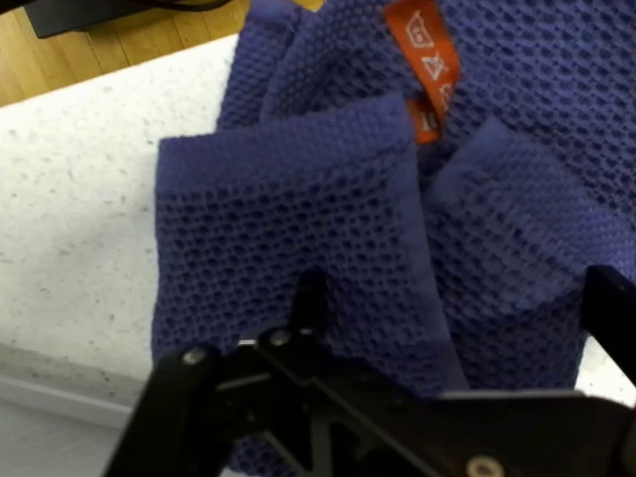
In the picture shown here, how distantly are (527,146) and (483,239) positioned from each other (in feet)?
0.11

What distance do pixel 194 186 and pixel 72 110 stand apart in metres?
0.06

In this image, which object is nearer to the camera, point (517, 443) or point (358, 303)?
point (517, 443)

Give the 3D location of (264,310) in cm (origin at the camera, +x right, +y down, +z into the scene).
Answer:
(-1.7, 2.3, 15.4)

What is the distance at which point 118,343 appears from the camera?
20.3 cm

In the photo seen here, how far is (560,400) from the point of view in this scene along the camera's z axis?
0.288 feet

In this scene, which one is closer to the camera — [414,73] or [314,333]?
[314,333]

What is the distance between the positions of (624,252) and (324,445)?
12.4cm

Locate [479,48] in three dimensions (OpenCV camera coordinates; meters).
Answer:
(0.051, -0.060, 0.148)

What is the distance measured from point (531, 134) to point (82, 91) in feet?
0.48

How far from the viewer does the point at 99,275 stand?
0.19m

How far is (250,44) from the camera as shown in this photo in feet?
0.51

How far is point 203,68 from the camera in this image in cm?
16.0

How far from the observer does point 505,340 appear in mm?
148

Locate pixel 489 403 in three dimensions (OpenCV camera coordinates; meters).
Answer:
(0.032, 0.031, 0.089)

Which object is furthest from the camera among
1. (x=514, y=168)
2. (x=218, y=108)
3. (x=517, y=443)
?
(x=218, y=108)

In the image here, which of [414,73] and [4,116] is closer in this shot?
[414,73]

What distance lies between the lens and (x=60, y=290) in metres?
0.20

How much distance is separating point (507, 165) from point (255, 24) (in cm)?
9.0

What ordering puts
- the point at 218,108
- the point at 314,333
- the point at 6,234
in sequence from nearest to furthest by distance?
the point at 314,333
the point at 218,108
the point at 6,234

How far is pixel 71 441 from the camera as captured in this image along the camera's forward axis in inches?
8.79

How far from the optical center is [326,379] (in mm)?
94

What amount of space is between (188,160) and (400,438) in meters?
0.10
